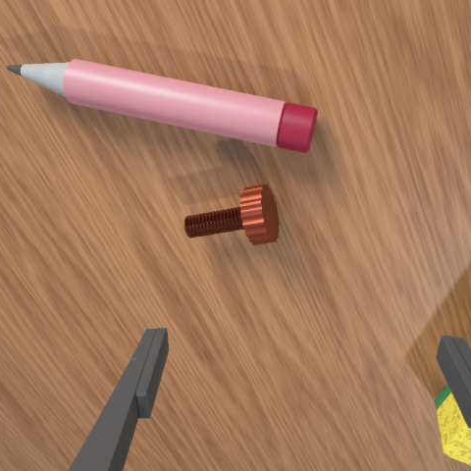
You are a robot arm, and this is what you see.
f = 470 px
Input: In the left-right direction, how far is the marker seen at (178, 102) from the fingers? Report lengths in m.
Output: Best guess: 0.041 m to the left.
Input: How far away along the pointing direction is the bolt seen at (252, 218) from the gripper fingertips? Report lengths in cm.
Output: 7.8 cm or so.
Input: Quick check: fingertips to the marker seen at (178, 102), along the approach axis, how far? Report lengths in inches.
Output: 3.4 in along the approach axis.
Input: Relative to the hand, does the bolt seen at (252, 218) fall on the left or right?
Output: Looks like left.
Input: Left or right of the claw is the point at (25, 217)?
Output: Left for the point at (25, 217).
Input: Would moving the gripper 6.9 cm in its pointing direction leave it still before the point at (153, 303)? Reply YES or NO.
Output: YES
